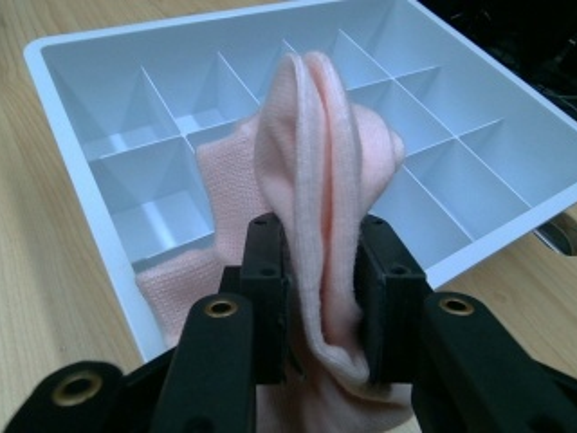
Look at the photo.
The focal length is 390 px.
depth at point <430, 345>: 6.5cm
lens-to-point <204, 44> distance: 28.6cm
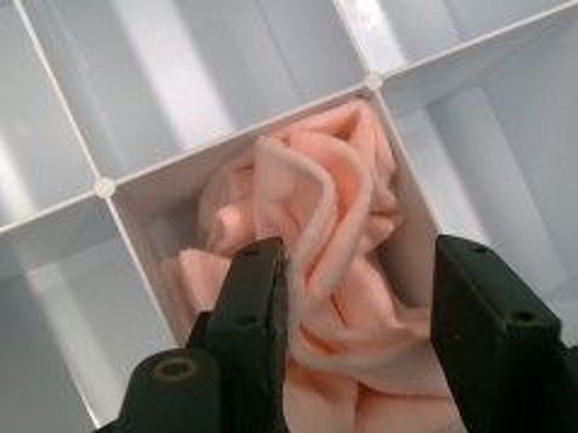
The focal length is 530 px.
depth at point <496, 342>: 6.3cm
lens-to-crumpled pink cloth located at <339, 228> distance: 10.9cm
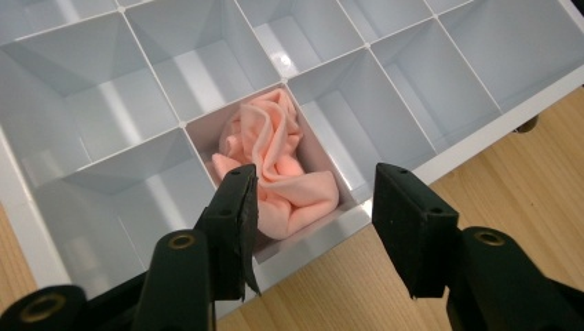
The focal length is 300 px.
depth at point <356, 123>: 22.8cm
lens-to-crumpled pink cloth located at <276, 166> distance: 16.6cm
